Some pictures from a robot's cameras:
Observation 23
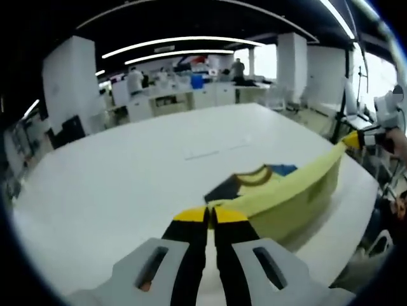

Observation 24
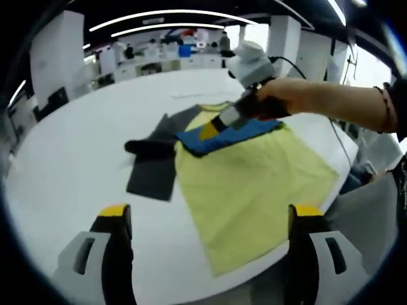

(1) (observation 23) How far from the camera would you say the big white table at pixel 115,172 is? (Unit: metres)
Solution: 0.434 m
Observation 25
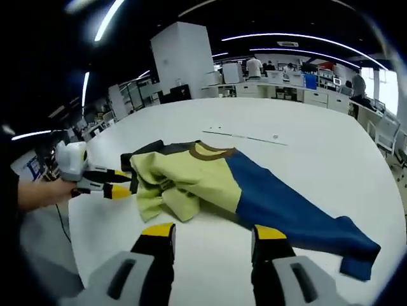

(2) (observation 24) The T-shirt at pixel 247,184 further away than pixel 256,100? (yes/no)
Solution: Yes
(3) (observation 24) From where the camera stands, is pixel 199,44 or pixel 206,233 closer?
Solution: Pixel 206,233
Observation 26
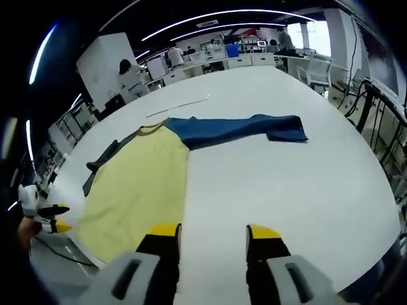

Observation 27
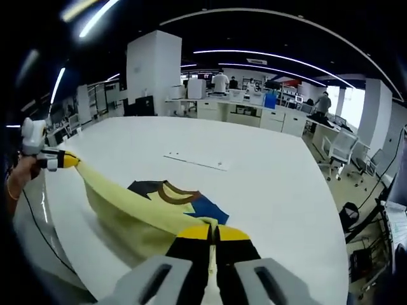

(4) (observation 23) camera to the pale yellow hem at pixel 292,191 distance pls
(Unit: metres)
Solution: 0.131 m
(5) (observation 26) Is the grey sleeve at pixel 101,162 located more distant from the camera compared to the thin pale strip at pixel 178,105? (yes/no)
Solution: No
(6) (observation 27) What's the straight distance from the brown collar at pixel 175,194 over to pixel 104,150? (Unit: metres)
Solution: 0.607 m
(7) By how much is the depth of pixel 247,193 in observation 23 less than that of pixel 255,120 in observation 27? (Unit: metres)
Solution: 3.707 m
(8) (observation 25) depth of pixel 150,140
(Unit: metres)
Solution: 0.513 m
